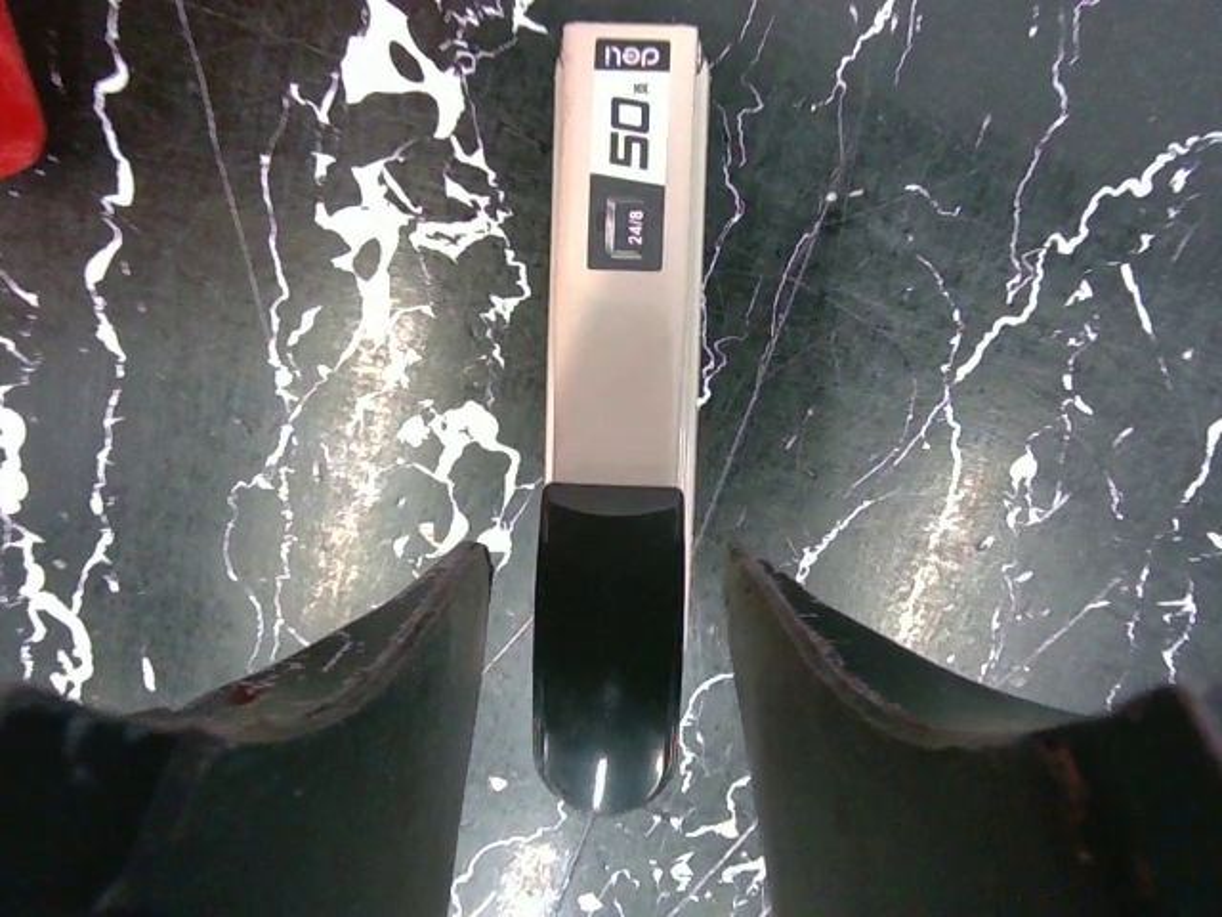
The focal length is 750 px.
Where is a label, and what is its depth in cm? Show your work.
Position in the image: (631, 104)
Opposite edges: (627, 270), (631, 41)
Apparent span = sqrt((631 - 627)^2 + (270 - 41)^2) = 229 px
True span: about 3.9 cm
Distance from the camera = focal length * true span / apparent span = 750 * 3.9 / 229 = 12.8 cm
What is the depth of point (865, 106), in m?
0.159
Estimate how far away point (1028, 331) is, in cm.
17.1
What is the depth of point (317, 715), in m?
0.067
